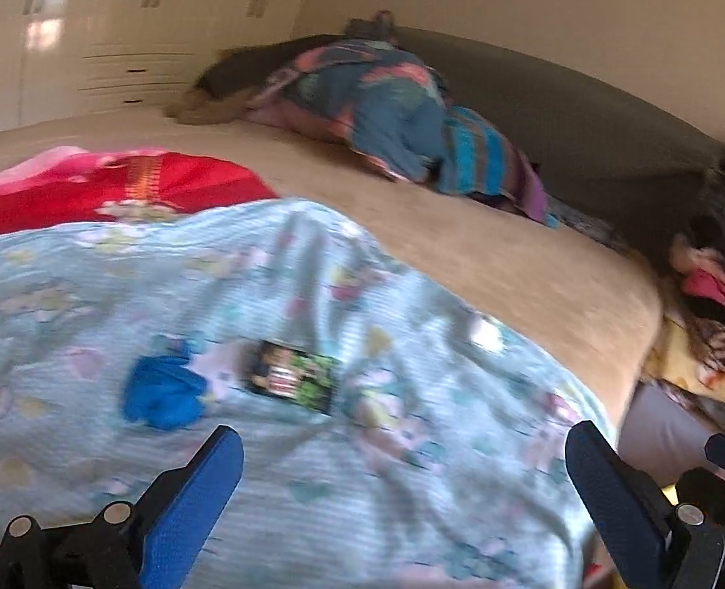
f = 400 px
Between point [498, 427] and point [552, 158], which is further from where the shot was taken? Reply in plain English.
Point [552, 158] sits farther back.
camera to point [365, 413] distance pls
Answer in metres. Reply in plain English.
The depth is 0.321 m.
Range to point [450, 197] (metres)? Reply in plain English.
1.096 m, roughly.
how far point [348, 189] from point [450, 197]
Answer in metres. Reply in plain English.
The distance is about 0.335 m.
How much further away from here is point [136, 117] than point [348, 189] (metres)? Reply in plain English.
0.379 m more distance.
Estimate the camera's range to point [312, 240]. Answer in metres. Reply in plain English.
About 0.538 m from the camera.
